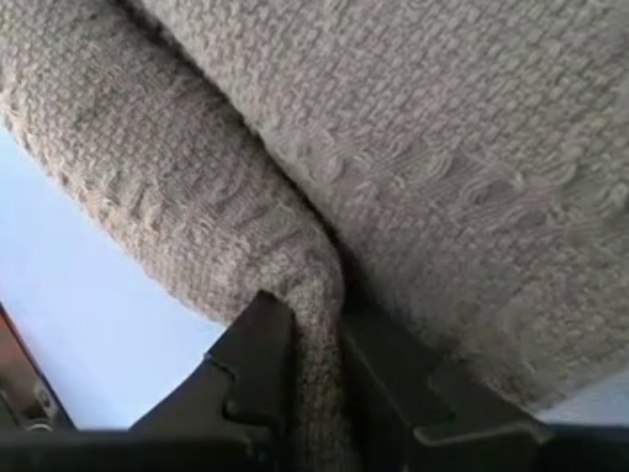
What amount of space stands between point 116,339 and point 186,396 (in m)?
0.15

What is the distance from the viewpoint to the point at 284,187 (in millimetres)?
100

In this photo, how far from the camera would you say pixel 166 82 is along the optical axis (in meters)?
0.10

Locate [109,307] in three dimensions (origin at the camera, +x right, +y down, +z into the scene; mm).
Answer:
(-72, 25, 195)

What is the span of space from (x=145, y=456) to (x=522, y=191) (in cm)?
6.6

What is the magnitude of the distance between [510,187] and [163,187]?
5.6cm

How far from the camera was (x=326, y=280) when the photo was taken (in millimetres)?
95

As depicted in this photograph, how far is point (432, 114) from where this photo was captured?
0.08 m

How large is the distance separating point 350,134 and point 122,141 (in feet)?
0.14

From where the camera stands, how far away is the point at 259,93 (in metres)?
0.10

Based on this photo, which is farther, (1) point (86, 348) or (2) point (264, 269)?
(1) point (86, 348)

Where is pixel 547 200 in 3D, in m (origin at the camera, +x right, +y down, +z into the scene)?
(0.032, -0.005, 0.083)

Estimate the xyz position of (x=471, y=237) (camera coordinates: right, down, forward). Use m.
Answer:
(0.023, 0.000, 0.092)

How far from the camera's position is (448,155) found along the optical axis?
8.6 cm

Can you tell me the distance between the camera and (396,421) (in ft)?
0.23

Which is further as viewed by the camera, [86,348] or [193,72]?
[86,348]

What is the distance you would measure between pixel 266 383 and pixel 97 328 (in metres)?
0.16

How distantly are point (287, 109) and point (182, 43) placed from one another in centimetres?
2.4

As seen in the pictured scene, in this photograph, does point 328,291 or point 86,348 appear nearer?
point 328,291

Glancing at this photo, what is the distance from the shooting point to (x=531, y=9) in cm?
7.4

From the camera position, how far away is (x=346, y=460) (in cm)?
8.3
